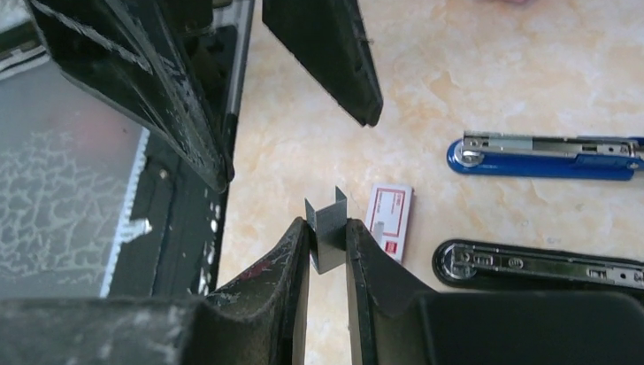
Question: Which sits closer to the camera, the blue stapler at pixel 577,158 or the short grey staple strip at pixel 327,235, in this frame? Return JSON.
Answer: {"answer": "short grey staple strip"}

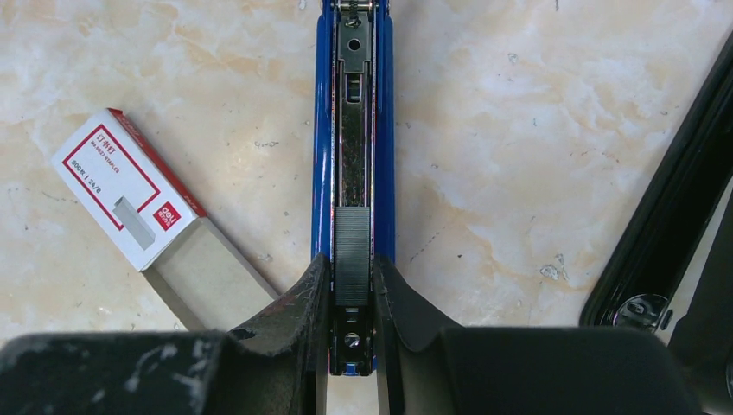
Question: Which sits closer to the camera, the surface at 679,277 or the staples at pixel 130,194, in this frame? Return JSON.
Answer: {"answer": "surface at 679,277"}

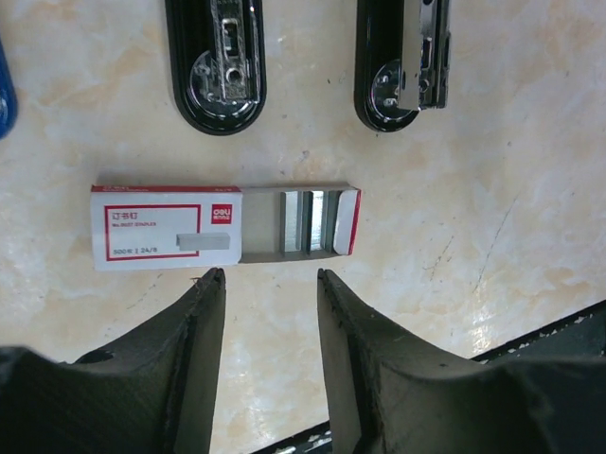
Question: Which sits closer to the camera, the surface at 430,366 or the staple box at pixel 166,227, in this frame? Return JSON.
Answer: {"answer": "surface at 430,366"}

